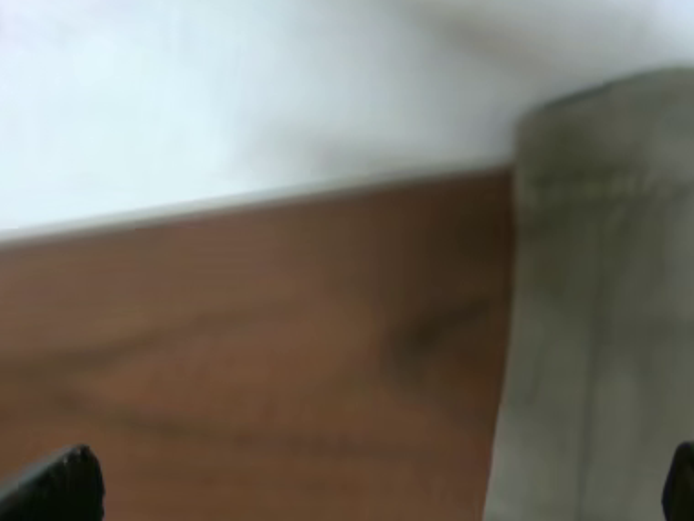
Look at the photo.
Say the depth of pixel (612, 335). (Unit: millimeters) 256 mm.
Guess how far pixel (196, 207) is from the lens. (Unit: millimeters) 357 mm.
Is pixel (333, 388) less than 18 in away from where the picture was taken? Yes.
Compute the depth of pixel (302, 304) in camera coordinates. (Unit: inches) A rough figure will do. 12 in.
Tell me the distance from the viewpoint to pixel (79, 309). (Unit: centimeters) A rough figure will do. 36 cm.
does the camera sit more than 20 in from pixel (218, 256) No.
